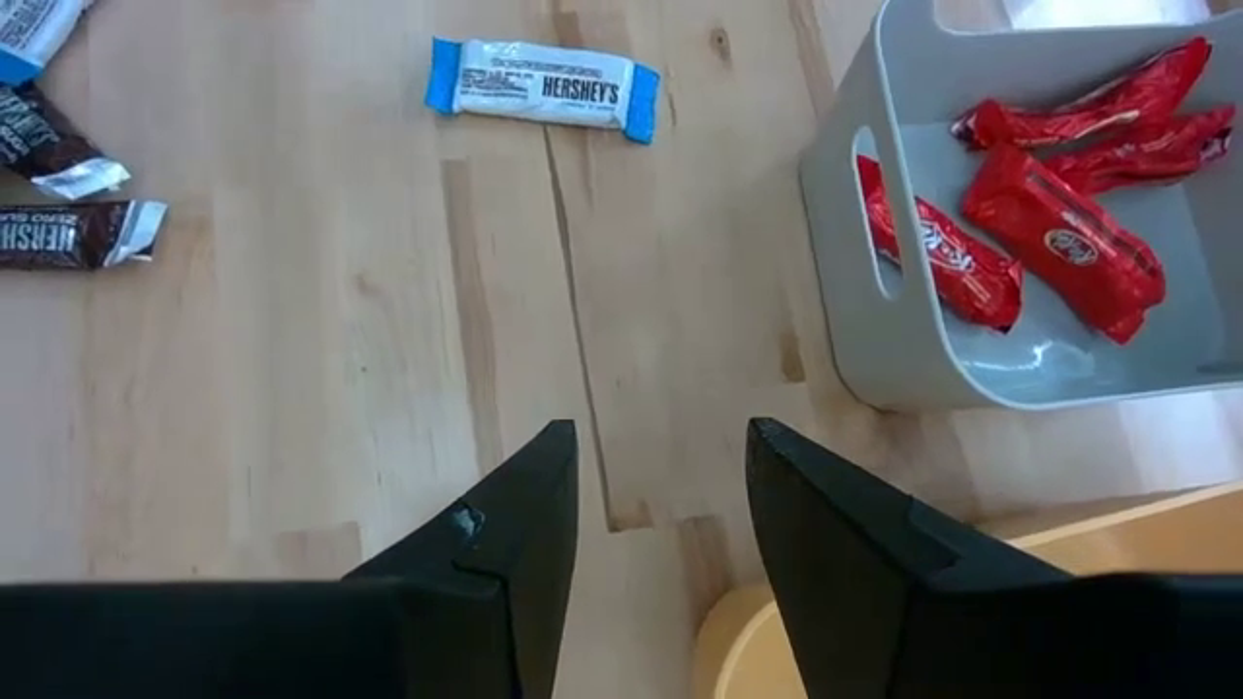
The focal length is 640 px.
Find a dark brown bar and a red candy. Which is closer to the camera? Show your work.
Dark brown bar: at (67, 235), depth ≈ 22.3 cm
Red candy: at (1063, 235), depth ≈ 24.8 cm
Comparison: 22.3 < 24.8
Closer: dark brown bar
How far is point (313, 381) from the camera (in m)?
0.233
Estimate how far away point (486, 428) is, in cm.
23.6
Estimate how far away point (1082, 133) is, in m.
0.251
